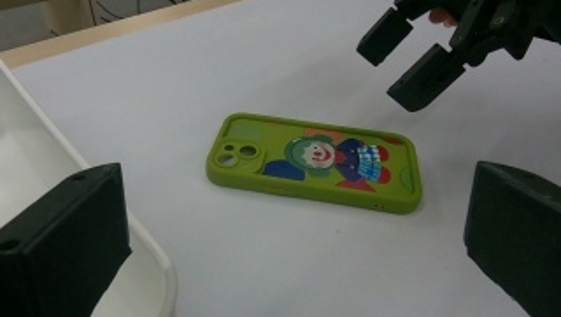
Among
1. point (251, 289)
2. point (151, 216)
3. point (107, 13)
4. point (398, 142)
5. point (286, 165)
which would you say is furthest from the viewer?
point (107, 13)

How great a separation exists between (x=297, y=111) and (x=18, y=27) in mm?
2252

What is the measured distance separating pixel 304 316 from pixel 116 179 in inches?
5.75

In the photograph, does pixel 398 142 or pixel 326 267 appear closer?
pixel 326 267

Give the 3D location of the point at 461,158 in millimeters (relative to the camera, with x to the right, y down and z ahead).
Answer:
(145, 0, 311)

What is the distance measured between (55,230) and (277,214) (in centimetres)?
19.3

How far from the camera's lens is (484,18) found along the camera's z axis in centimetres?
20.4

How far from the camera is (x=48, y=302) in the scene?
62mm

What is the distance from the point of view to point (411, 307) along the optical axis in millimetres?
208

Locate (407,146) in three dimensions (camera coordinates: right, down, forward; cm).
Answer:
(9.7, -1.0, 29.5)

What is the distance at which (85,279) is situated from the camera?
0.074 meters

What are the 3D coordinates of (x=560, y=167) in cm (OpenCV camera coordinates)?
(22.3, 0.7, 31.1)

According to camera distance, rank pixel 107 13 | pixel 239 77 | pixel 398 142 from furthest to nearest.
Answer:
pixel 107 13 > pixel 239 77 > pixel 398 142

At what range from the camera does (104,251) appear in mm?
81

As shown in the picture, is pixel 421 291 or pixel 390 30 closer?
pixel 421 291

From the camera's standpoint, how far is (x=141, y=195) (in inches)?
10.02

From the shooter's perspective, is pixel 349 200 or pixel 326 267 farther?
pixel 349 200

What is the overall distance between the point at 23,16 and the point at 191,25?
7.092ft

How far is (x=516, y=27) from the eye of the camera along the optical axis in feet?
0.644

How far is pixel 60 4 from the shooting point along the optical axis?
168.9 cm

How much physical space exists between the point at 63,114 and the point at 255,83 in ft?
0.582

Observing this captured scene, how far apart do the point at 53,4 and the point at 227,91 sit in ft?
6.102

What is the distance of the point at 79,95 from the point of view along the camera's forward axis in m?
0.343
